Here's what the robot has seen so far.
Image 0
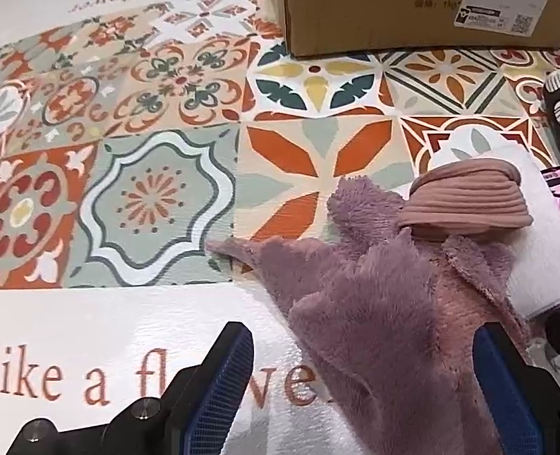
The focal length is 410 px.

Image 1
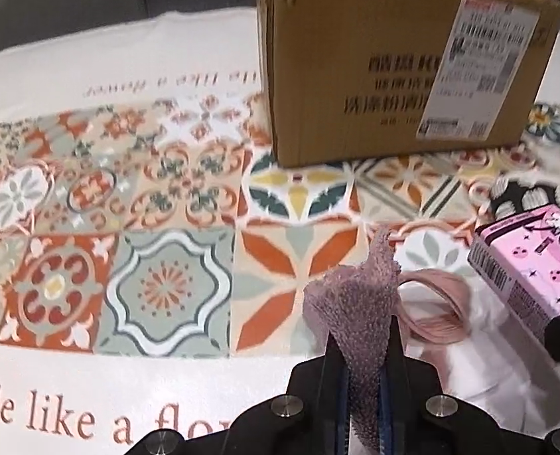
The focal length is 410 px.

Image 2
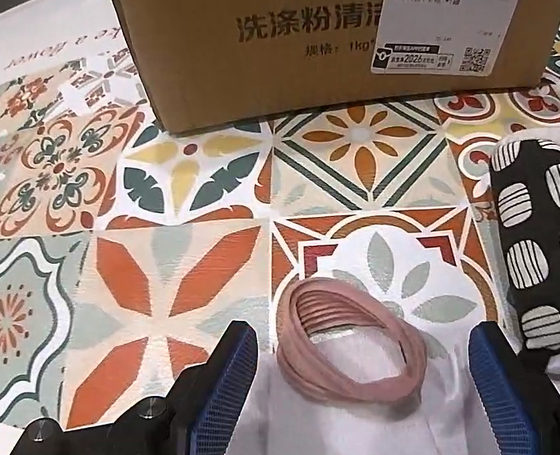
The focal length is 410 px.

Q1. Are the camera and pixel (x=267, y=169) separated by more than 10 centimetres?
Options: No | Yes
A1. Yes

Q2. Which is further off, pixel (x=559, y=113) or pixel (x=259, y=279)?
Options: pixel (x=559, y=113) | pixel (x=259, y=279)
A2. pixel (x=559, y=113)

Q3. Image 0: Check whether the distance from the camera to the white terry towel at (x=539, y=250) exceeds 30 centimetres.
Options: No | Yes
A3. No

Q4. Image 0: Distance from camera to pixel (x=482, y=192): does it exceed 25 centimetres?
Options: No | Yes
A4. No

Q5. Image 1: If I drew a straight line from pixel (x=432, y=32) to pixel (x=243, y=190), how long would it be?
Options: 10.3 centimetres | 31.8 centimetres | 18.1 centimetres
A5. 18.1 centimetres

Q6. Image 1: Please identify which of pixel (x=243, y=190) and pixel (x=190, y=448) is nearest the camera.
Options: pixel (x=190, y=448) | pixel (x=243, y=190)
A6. pixel (x=190, y=448)

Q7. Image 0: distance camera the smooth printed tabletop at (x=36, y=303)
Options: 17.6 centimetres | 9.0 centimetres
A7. 17.6 centimetres

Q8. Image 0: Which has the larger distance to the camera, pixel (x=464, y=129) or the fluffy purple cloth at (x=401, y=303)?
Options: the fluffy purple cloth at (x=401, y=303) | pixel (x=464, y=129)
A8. pixel (x=464, y=129)

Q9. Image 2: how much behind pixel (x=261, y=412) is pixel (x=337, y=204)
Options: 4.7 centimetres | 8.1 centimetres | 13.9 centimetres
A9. 4.7 centimetres

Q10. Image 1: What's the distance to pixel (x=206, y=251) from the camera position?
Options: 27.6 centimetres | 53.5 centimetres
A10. 27.6 centimetres

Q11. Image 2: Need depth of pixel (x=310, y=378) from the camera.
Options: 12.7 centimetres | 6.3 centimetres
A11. 12.7 centimetres

